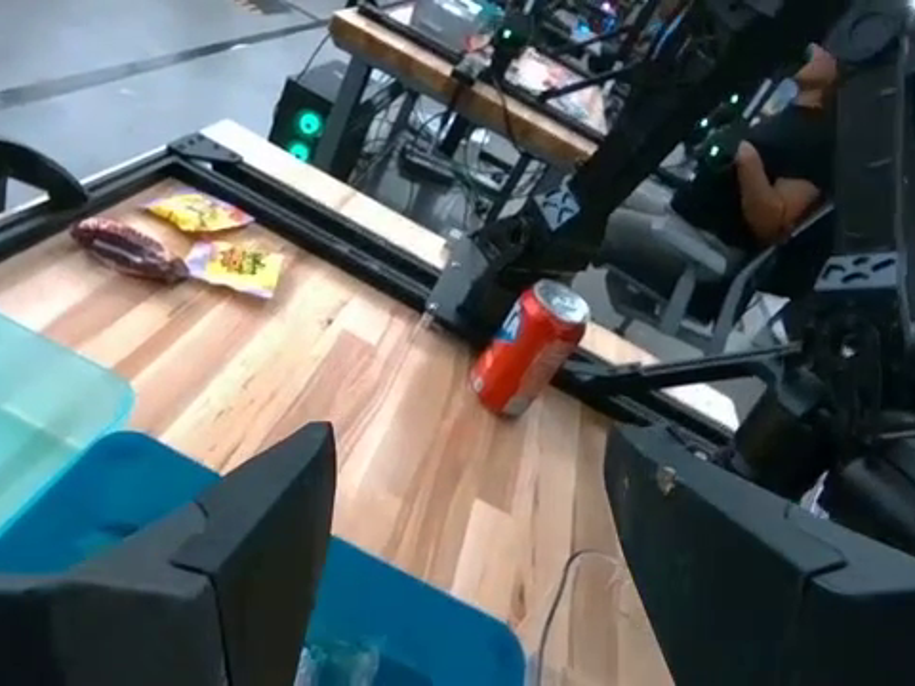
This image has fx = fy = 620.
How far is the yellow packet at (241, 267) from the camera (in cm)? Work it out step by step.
True size ≈ 8.3 cm
Edges: (189, 254), (279, 278)
Size in pixels = sqrt((279 - 189)^2 + (278 - 254)^2) = 93 px
Distance = focal length * true size / size in pixels = 620 * 8.3 / 93 = 55.3 cm
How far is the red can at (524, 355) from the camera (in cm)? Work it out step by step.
True size ≈ 13.3 cm
Edges: (489, 409), (569, 288)
Size in pixels = sqrt((569 - 489)^2 + (409 - 288)^2) = 145 px
Distance = focal length * true size / size in pixels = 620 * 13.3 / 145 = 56.9 cm
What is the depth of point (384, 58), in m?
1.528
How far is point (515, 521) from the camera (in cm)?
49.5
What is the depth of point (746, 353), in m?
0.600
